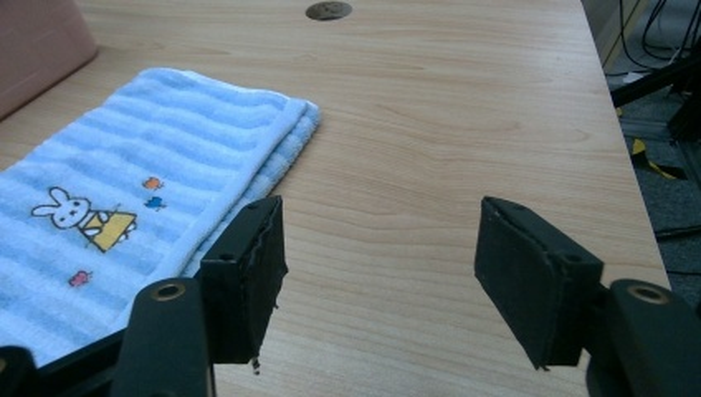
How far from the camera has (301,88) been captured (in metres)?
0.28

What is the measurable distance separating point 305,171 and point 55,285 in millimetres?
135

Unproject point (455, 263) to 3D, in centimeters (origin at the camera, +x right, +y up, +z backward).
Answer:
(5.1, -3.2, -17.4)

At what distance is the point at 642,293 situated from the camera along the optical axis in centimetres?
6.5

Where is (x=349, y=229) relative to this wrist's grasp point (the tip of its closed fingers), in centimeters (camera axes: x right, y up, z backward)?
(-0.9, -1.0, -7.9)

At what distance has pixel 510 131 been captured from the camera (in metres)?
0.24

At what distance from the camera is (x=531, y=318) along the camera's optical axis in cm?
7.7

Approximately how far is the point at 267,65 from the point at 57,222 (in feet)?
0.64

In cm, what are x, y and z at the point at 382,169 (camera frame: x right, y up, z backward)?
(2.0, 1.7, -21.9)

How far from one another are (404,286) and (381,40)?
24.3 cm

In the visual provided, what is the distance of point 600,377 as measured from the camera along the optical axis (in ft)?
0.21

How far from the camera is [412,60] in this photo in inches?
11.82

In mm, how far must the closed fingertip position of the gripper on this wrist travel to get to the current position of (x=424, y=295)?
69

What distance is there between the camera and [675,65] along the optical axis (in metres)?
0.97

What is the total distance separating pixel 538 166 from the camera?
0.21 m

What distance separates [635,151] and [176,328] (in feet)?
4.28

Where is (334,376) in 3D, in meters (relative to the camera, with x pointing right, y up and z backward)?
(-0.006, -0.072, -0.144)

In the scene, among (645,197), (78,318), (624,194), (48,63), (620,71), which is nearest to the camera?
(78,318)

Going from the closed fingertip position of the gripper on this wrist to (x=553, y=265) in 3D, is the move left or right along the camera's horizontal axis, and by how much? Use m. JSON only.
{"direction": "right", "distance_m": 0.031}

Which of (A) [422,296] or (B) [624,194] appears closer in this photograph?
(A) [422,296]

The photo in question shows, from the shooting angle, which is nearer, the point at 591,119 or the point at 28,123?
the point at 591,119

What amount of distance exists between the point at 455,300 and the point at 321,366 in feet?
0.21

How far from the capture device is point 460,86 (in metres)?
0.27

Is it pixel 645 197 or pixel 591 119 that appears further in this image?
pixel 645 197

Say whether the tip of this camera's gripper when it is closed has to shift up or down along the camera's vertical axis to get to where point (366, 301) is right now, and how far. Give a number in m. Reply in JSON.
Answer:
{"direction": "down", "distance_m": 0.041}

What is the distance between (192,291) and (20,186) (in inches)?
7.89

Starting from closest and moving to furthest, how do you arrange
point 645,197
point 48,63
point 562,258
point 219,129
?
point 562,258 < point 219,129 < point 48,63 < point 645,197
